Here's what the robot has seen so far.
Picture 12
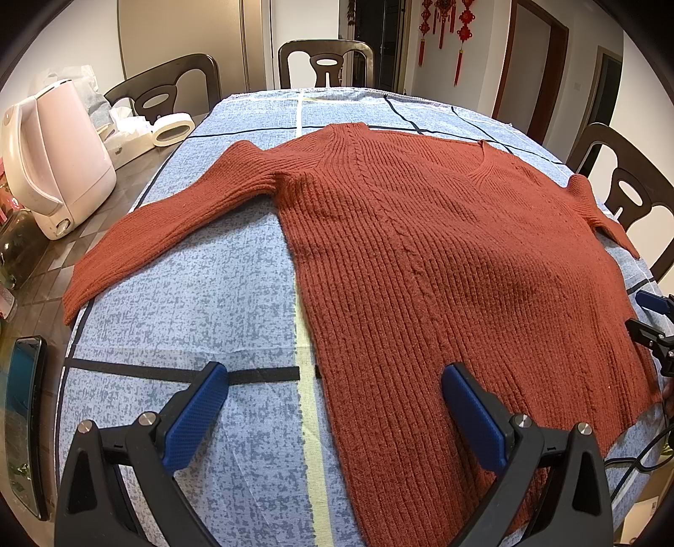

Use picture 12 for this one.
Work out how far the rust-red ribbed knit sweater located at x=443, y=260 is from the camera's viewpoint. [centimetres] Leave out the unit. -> 12.4
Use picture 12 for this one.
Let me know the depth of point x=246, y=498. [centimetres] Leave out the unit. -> 7.7
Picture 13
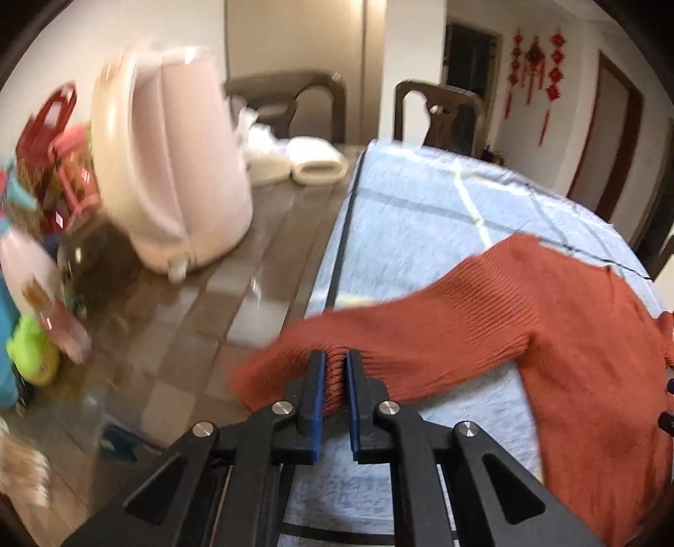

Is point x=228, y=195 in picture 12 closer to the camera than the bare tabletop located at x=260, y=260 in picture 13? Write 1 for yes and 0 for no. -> 1
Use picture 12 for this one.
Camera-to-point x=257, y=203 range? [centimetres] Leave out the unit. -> 17.3
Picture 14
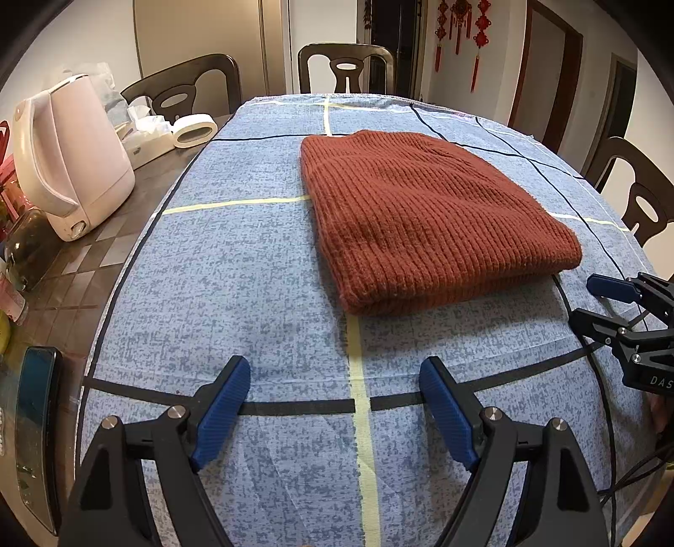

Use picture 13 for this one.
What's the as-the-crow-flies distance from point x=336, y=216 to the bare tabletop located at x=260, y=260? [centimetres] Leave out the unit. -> 9.8
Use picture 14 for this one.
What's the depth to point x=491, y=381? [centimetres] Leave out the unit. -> 10.9
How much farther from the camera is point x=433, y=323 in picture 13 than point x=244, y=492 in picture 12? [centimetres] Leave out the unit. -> 8.0
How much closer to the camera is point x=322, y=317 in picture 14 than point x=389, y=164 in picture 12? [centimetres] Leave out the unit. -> 4.9
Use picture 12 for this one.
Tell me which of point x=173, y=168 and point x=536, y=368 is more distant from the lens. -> point x=173, y=168
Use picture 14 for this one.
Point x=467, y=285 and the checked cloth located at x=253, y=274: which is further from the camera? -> checked cloth located at x=253, y=274
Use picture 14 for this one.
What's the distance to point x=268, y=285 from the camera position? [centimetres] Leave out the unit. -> 14.5
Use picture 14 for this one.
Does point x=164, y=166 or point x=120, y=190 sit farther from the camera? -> point x=164, y=166
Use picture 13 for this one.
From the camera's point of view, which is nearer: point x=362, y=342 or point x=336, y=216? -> point x=362, y=342
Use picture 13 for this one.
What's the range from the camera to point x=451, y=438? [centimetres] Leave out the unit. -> 6.6
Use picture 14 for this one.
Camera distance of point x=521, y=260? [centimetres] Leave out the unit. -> 11.6
